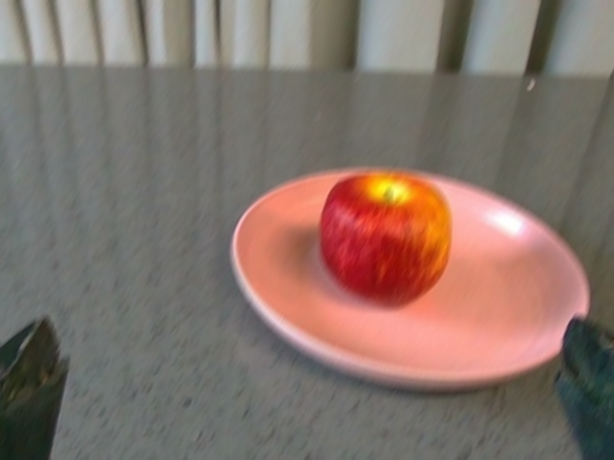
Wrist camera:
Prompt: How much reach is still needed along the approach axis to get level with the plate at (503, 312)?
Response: Around 177 mm.

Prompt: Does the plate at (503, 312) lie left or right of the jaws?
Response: Right.

